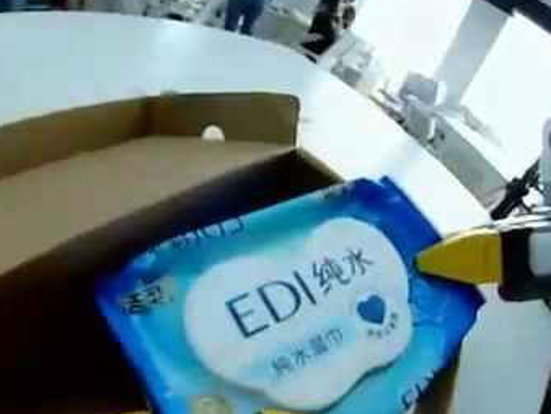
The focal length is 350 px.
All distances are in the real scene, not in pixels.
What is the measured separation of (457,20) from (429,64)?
91.0 centimetres

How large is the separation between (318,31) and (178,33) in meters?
2.421

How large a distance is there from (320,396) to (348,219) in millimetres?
90

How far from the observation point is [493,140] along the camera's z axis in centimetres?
394.8

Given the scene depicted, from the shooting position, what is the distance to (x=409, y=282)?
164mm

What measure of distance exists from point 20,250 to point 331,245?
0.429ft

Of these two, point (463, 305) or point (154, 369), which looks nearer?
point (154, 369)

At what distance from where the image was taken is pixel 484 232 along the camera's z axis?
156 mm

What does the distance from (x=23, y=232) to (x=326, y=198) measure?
0.141 m

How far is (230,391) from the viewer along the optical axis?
104 mm

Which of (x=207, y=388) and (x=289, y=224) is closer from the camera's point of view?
(x=207, y=388)

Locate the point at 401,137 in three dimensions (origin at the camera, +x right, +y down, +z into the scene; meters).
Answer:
(0.324, -0.182, 0.828)

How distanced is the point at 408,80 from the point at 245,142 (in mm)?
4700

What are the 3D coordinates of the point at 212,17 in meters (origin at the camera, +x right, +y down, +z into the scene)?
(-0.443, -1.617, 2.566)

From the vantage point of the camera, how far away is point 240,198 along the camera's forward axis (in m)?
0.194

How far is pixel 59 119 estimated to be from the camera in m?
0.219

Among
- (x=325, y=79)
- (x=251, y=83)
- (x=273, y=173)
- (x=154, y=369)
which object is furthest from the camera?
(x=325, y=79)

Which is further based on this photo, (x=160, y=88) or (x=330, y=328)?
(x=160, y=88)

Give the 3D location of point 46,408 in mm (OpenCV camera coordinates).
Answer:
(-107, 94, 116)

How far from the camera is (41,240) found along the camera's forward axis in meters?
0.100

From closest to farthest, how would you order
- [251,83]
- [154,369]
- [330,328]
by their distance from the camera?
[154,369] < [330,328] < [251,83]

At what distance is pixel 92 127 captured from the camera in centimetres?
24.8

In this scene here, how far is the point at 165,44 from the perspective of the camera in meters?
0.641
